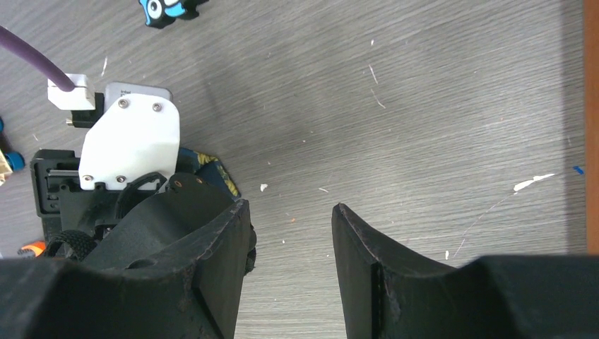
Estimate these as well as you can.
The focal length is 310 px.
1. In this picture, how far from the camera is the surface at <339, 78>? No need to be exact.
27 centimeters
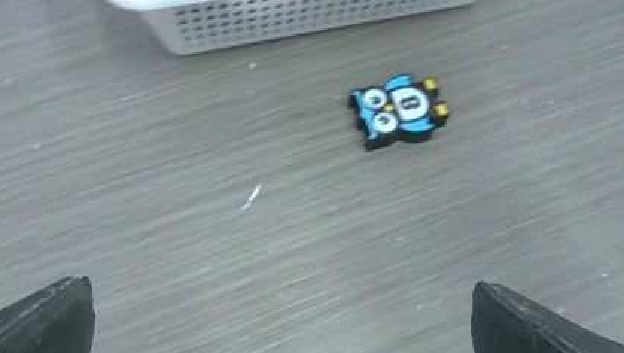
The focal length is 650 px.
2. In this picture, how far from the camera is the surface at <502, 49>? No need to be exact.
56 centimeters
